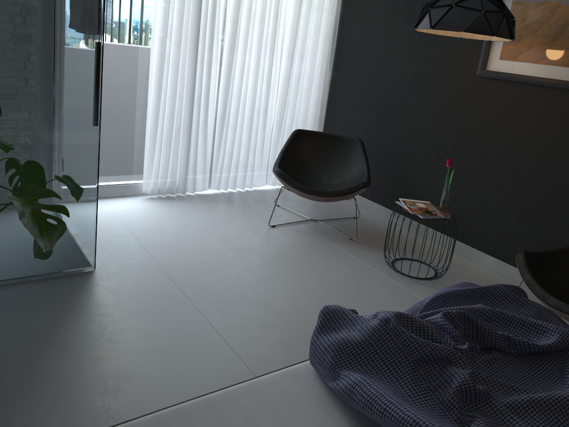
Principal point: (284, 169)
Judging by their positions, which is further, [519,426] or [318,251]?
[318,251]

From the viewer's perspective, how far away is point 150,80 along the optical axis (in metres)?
3.83

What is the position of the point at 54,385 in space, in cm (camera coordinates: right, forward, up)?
(-89, 190, -84)

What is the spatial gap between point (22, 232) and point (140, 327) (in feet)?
2.68

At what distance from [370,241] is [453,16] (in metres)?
1.78

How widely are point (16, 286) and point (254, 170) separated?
2478 millimetres

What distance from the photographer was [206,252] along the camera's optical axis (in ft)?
10.6

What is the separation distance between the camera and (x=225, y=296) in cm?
271

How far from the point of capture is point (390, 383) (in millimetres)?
1318

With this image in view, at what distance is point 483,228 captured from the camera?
3.57 m

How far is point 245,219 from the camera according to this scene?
3.89 m

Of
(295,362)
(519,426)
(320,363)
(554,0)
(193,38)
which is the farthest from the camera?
(193,38)

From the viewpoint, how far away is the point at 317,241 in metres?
3.65

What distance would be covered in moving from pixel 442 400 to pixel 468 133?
271cm

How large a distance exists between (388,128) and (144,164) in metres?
2.09

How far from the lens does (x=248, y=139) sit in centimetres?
449

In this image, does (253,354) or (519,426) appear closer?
(519,426)

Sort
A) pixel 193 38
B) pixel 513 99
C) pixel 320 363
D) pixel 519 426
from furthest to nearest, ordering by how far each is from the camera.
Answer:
pixel 193 38 → pixel 513 99 → pixel 320 363 → pixel 519 426

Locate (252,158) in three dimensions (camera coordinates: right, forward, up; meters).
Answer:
(-0.30, 4.60, 0.11)

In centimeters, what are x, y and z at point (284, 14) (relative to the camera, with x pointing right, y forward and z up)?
(0, 436, 138)

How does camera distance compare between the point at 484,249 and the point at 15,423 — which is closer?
the point at 15,423

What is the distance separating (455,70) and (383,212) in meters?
1.36

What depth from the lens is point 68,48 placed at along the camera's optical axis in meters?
2.41
